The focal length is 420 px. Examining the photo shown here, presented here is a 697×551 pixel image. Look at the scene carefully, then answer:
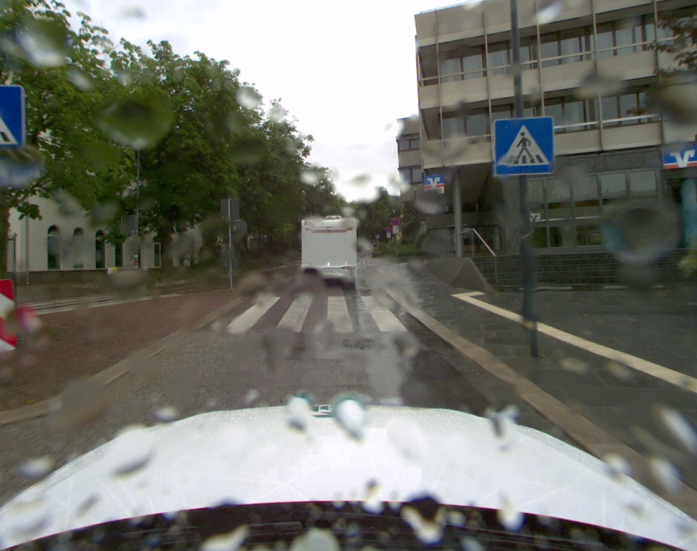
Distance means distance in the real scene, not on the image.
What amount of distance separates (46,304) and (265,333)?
3.67 meters

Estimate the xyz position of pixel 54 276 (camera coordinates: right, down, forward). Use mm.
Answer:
(-3246, 14, 4414)

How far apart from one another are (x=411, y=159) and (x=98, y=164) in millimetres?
39373

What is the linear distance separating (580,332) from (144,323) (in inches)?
308

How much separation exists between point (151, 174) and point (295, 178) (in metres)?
13.3

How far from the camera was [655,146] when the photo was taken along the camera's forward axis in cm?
2079

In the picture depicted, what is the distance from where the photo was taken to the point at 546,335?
663 centimetres

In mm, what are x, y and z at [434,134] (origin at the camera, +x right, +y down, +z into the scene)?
(1162, -1930, 5774)

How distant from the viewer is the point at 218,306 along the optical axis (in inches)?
433

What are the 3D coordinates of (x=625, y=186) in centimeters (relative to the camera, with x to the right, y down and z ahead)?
(1094, -355, 1729)

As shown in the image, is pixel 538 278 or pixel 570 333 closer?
pixel 570 333

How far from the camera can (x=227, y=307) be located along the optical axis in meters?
10.7

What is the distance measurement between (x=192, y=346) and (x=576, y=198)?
16.8 meters

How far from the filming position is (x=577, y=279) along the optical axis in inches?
463

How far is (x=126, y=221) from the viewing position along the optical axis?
17.3m

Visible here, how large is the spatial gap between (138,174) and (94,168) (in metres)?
10.6

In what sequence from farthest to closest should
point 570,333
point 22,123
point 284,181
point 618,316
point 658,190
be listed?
point 284,181 > point 658,190 > point 618,316 > point 570,333 > point 22,123

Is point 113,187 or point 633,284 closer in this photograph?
point 633,284

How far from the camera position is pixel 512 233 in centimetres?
1838

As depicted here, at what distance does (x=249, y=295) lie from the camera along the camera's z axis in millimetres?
13261

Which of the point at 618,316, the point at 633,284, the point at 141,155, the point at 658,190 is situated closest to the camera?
the point at 618,316

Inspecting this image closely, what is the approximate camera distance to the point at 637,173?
17.2 m

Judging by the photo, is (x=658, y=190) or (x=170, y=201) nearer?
(x=658, y=190)
